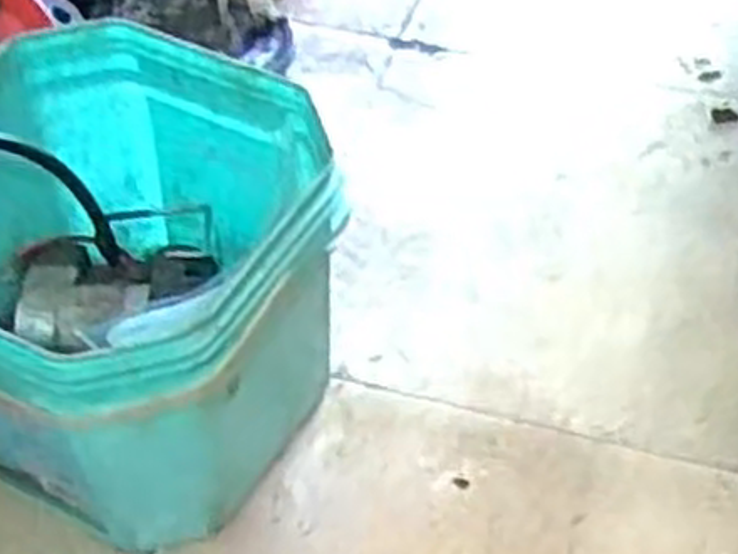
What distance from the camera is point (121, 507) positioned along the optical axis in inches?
33.97

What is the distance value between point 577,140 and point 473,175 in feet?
0.336

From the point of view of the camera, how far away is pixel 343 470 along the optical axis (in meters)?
0.919

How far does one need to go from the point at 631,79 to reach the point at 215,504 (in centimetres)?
58.8

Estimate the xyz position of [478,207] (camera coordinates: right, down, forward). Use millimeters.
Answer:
(93, -59, 1113)

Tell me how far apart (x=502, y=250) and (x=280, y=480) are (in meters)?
0.283

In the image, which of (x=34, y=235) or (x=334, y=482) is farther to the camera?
(x=34, y=235)

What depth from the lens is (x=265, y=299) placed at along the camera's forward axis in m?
0.757

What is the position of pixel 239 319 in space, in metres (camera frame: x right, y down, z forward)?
(-0.074, 0.024, 0.748)

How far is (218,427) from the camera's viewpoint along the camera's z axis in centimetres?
82.0

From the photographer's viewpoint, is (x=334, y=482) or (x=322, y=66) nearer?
(x=334, y=482)

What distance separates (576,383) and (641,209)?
200mm

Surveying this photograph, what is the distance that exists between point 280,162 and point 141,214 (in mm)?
184

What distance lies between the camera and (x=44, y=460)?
32.74 inches

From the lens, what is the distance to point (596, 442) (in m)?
0.934

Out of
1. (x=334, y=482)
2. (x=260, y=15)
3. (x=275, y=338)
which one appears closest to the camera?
(x=275, y=338)

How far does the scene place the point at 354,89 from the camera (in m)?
1.211

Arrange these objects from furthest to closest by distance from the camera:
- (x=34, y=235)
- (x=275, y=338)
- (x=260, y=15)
(x=260, y=15)
(x=34, y=235)
(x=275, y=338)

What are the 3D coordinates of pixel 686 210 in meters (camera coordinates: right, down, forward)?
(0.265, -0.055, 1.091)

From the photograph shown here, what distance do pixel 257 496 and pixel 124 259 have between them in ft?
0.721

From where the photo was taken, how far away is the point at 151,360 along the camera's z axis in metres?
0.726

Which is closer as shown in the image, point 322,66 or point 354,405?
point 354,405

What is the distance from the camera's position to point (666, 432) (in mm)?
937
